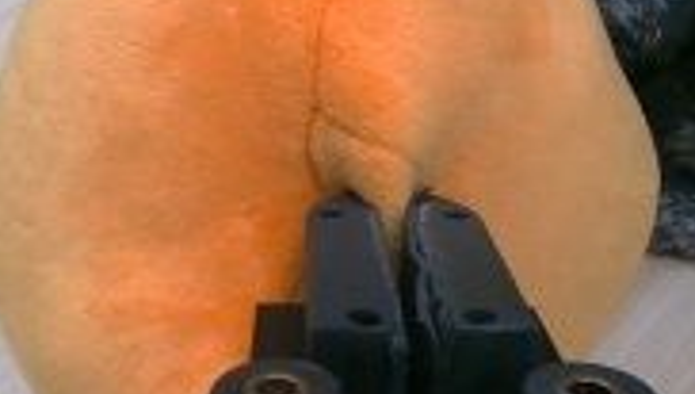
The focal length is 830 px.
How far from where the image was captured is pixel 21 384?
0.660 feet

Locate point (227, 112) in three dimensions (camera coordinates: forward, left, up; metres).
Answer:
(0.101, 0.015, 0.010)

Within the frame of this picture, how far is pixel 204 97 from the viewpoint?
0.100 m

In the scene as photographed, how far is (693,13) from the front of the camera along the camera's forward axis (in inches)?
7.08

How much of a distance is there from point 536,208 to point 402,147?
2.8 centimetres

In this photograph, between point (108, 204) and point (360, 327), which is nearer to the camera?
point (360, 327)

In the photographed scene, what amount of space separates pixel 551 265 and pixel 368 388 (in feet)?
0.181

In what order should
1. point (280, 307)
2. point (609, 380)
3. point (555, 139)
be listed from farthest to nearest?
point (555, 139) → point (280, 307) → point (609, 380)

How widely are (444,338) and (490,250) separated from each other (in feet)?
0.052

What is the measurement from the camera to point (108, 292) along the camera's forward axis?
0.345 ft

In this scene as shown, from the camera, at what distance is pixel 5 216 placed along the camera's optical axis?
11.3 centimetres

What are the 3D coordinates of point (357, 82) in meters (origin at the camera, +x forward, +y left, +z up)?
(0.100, -0.001, 0.014)

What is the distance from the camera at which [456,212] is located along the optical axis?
0.099m

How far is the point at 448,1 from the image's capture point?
11.4 centimetres

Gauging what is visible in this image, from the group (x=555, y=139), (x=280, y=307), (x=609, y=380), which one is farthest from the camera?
(x=555, y=139)

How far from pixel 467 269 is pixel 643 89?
134 millimetres

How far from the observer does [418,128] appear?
0.101 m

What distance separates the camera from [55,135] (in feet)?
0.341

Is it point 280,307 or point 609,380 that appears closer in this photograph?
point 609,380

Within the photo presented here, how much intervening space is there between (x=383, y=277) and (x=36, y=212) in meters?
0.050

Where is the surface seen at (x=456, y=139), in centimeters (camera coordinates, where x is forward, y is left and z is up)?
(10.7, -1.4, 0.7)

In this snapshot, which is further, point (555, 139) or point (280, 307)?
point (555, 139)

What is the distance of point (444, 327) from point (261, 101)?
1.54 inches
